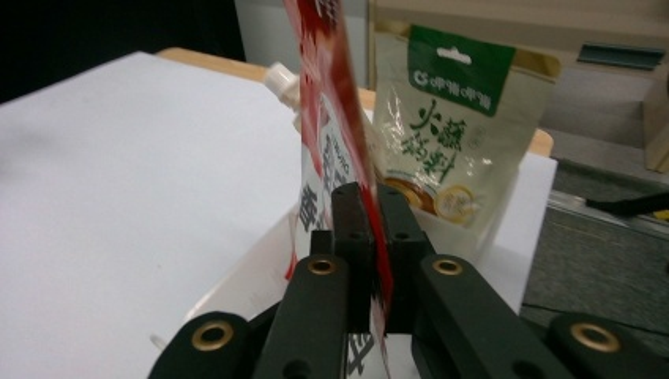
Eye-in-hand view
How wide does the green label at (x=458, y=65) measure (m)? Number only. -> 0.043
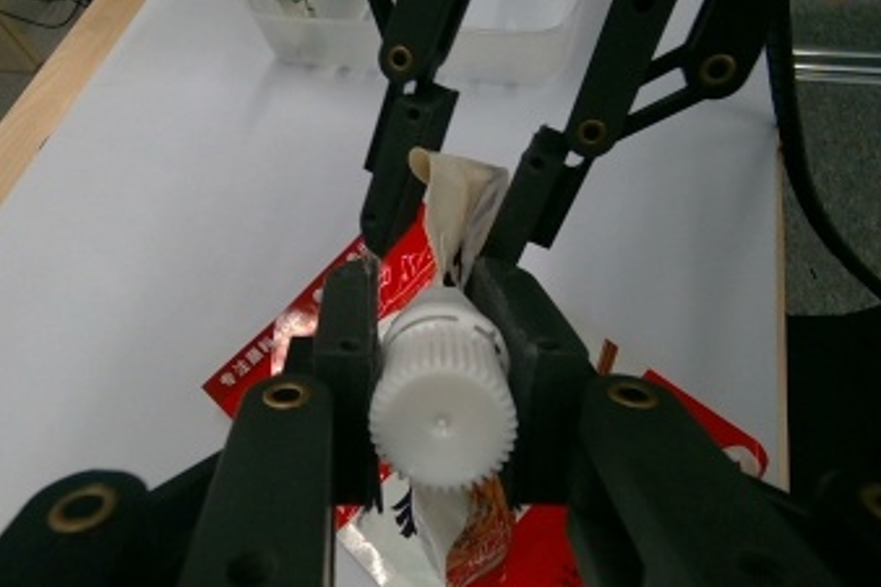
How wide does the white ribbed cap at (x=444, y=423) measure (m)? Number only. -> 0.017
